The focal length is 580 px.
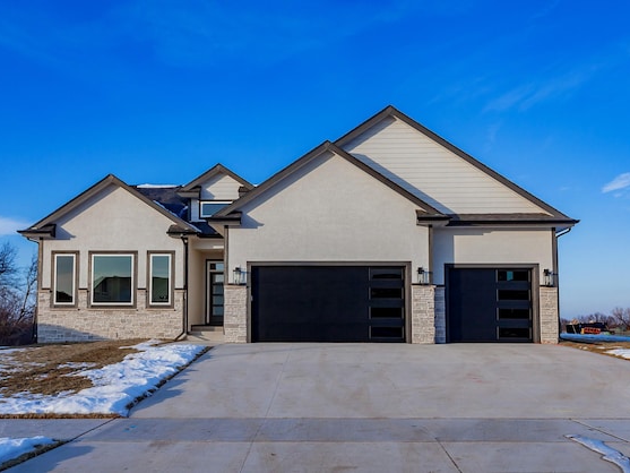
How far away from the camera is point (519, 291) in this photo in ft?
56.2

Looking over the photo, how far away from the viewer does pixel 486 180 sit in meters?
17.8

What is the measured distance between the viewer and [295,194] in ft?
53.9

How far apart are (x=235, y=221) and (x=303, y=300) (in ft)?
9.65

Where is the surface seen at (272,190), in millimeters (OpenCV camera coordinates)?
(-1229, -1308, 16475)

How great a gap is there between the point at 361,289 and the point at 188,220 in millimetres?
7282

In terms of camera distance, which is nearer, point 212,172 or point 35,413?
point 35,413

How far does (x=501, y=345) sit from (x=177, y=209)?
11660 mm

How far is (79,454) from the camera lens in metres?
6.39

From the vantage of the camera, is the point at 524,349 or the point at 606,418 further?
the point at 524,349

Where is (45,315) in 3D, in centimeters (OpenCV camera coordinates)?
(-841, 246, 1786)

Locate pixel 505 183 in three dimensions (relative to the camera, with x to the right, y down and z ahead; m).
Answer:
(5.76, -1.60, 17.69)

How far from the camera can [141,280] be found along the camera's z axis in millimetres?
18012

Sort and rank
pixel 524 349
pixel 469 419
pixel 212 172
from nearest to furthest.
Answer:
pixel 469 419
pixel 524 349
pixel 212 172

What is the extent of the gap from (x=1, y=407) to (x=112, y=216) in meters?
10.2

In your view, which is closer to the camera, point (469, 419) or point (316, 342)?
point (469, 419)

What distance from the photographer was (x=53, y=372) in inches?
456

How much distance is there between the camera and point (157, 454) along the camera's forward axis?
6427mm

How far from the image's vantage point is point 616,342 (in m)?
18.0

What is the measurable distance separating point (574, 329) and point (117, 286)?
865 inches

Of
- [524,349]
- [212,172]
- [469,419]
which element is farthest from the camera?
[212,172]

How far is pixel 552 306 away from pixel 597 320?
2689cm

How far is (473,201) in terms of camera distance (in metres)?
17.6
